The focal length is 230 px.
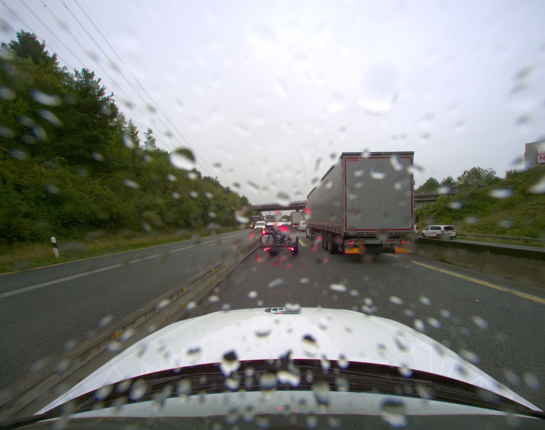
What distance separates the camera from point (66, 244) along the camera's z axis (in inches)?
512

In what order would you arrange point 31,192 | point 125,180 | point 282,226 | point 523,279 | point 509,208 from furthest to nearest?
point 509,208 → point 125,180 → point 31,192 → point 282,226 → point 523,279

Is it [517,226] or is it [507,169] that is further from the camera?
[507,169]

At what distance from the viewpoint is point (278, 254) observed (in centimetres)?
950

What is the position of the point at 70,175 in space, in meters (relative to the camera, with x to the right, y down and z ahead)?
(-13.37, -2.55, 15.57)

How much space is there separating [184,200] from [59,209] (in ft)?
50.2

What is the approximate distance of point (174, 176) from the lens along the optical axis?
34.2 m

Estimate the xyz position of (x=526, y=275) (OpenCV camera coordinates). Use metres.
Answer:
(6.31, 1.50, 5.35)

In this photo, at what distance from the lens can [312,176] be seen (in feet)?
26.2

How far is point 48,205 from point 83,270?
29.2 ft

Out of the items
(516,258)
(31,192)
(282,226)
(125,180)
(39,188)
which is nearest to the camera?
(516,258)

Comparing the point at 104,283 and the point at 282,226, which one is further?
the point at 282,226

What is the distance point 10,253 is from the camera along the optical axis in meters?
10.2

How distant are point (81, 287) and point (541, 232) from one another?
36.3 m

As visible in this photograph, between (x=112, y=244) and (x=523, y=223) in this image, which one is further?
(x=523, y=223)

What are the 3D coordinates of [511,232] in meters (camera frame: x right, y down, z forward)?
(25.55, 1.83, 23.19)

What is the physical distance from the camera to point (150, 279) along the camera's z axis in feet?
20.7

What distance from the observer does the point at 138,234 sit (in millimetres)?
19574

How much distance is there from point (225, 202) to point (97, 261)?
42988 mm

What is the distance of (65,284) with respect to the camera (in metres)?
6.01

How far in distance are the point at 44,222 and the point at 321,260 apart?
1480cm

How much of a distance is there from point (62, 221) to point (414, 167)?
726 inches

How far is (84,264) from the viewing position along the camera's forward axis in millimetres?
9047
